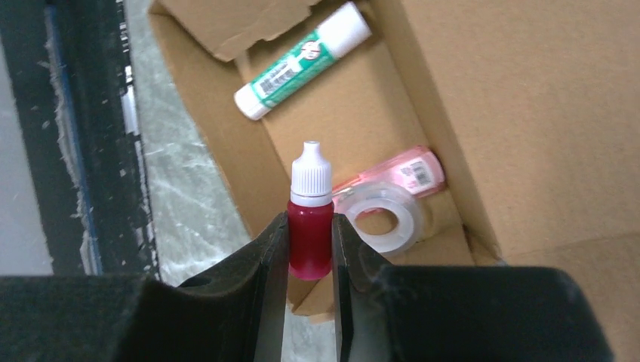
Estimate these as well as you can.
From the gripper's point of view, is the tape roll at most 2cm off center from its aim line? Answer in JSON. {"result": false}
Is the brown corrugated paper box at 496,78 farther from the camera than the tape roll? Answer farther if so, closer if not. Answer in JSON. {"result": "closer"}
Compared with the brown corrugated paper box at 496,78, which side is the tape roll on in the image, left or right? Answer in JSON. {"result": "left"}
